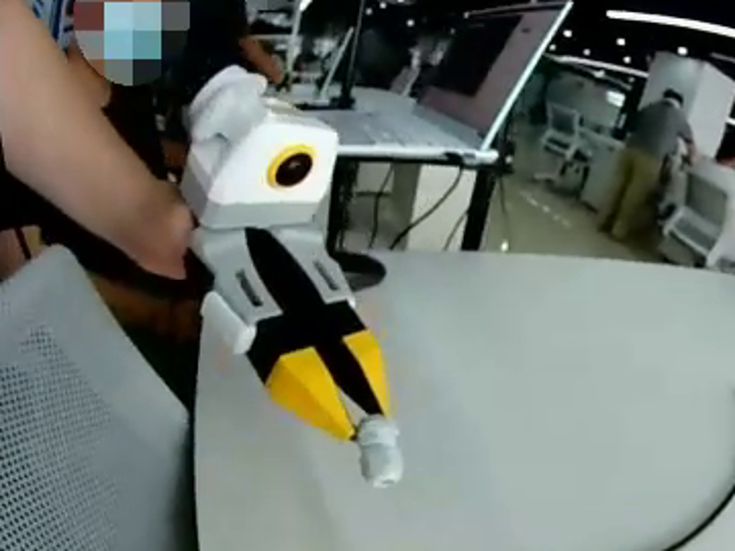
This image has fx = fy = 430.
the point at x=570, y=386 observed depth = 0.367 metres
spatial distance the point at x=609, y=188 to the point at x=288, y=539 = 3.592 metres
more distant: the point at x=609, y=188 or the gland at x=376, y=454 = the point at x=609, y=188
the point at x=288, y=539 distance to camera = 0.220 metres
